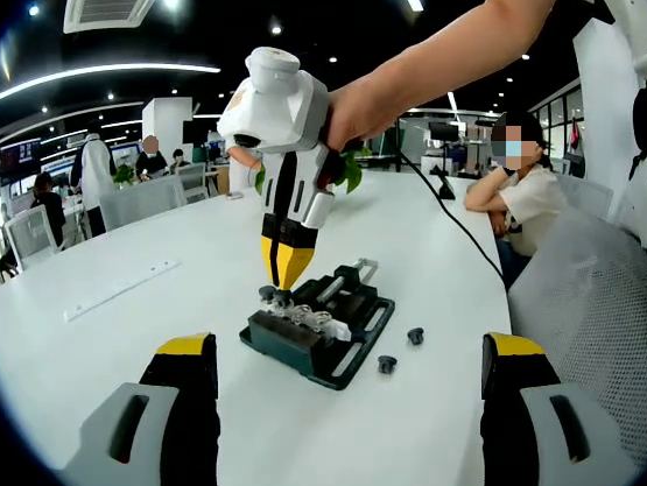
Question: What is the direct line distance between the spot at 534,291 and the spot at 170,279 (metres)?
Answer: 0.589

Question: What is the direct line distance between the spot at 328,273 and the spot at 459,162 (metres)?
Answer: 5.126

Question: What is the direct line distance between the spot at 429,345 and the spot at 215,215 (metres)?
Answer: 0.807

